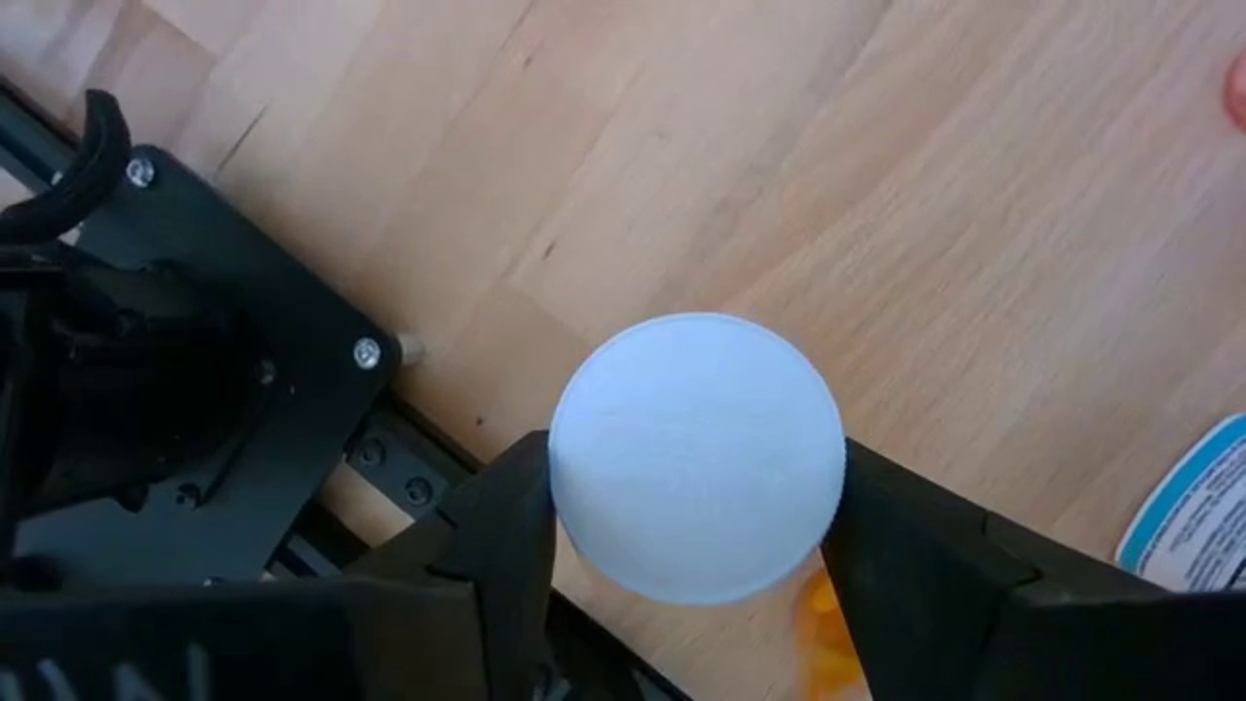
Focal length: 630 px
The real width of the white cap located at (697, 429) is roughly 4.3 cm.
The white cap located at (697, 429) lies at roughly 9.4 cm from the camera.
